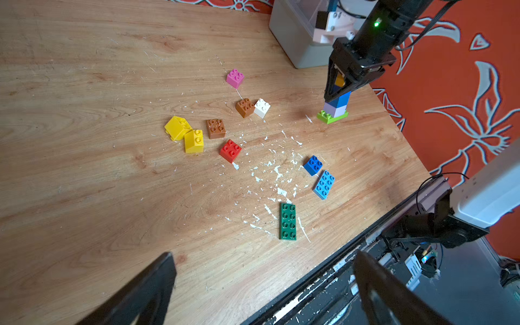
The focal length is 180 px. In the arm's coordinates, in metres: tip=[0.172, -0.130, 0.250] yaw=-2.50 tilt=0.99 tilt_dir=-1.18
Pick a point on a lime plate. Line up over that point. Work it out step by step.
Lime plate: pixel (326, 116)
Where the gripper would land: (210, 258)
Offset right in the image ≈ 0.224 m
Offset up in the image ≈ 0.276 m
Image right, in the arm's axes = (cos(yaw), sin(yaw)) = (cos(-2.50), sin(-2.50)) = (-0.801, -0.598)
Image up, in the arm's axes = (-sin(yaw), cos(yaw)) = (0.598, -0.801)
Move = offset right * image right + offset up * image up = 0.224 * (-0.801, -0.598) + 0.276 * (0.598, -0.801) = (-0.014, -0.355) m
Goal = tip + move = (0.172, -0.130) + (-0.014, -0.355) = (0.158, -0.485) m
Distance to move = sqrt((-0.014)^2 + (-0.355)^2) = 0.355 m
Lined up to begin with (within 0.02 m)? 0.355 >= 0.02, so no
